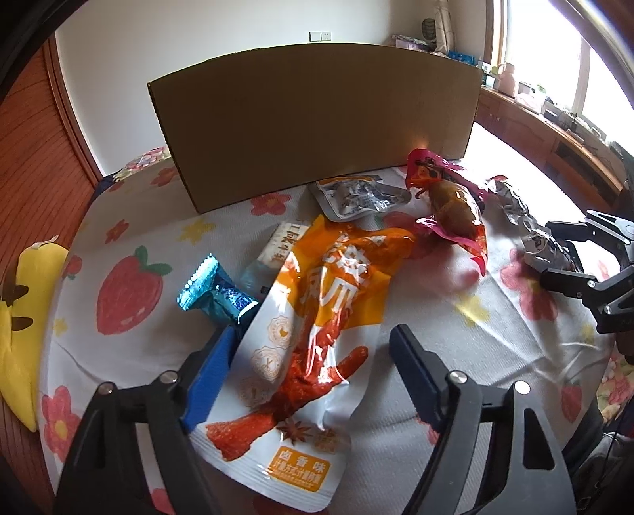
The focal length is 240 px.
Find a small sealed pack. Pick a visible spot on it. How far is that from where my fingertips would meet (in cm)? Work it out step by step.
Where the fingertips would meet: pixel (314, 326), depth ≈ 13.1 cm
Small sealed pack: pixel (357, 196), depth ≈ 16.4 cm
Ahead = object depth - fingertip depth = 16.4 - 13.1 = 3.3 cm
Right of the fingertips ≈ 2.9 cm
Down from the fingertips ≈ -8.1 cm
Total distance = √(ahead² + right² + down²) = √(3.3² + 2.9² + (-8.1)²) = 9.2 cm
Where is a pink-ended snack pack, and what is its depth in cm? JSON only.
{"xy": [452, 206], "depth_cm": 13.6}
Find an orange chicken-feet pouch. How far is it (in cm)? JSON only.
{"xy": [309, 337], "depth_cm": 10.4}
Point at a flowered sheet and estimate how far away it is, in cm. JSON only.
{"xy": [131, 285], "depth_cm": 14.6}
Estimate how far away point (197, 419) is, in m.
0.060
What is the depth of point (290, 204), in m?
0.189
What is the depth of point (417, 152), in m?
0.181
